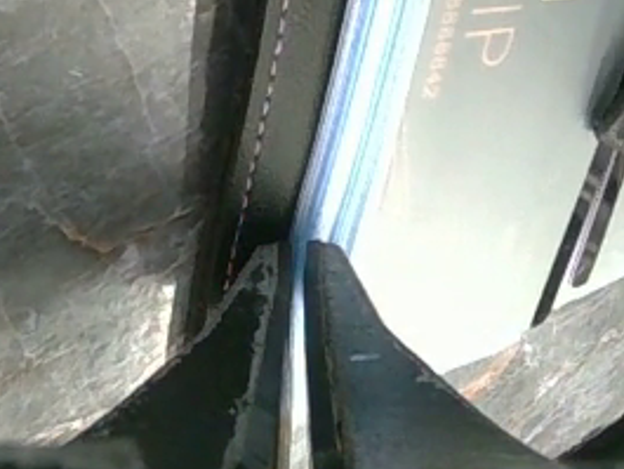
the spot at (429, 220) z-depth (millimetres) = 158
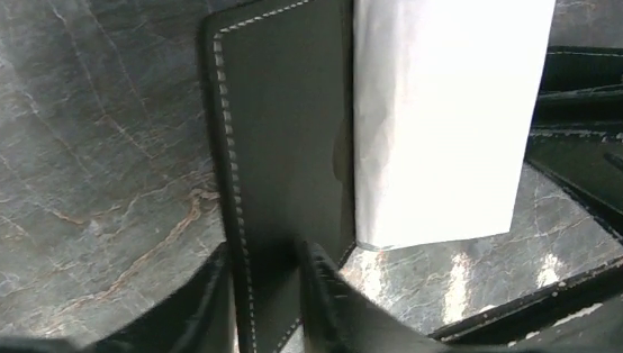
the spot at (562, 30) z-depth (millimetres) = 212
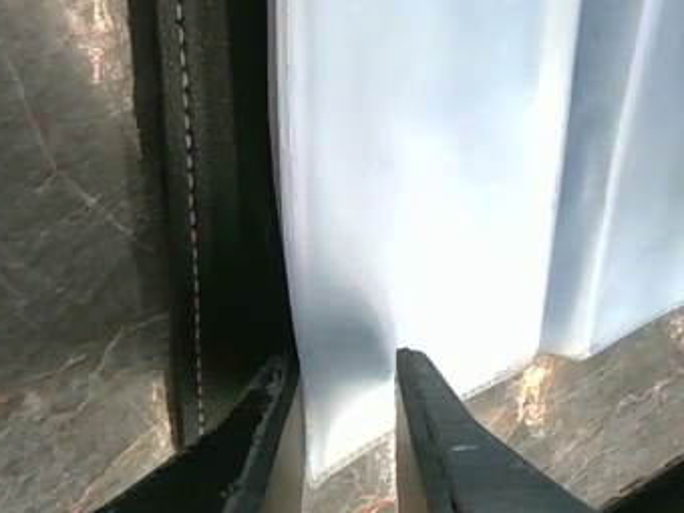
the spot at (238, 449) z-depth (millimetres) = 98
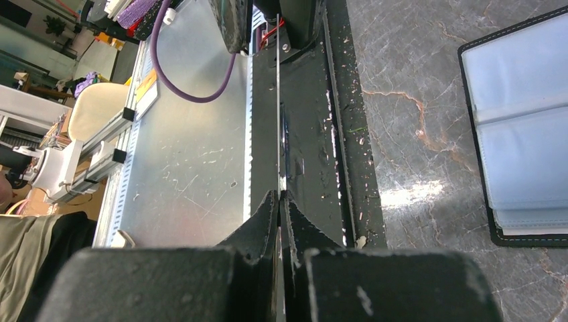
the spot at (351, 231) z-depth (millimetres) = 256
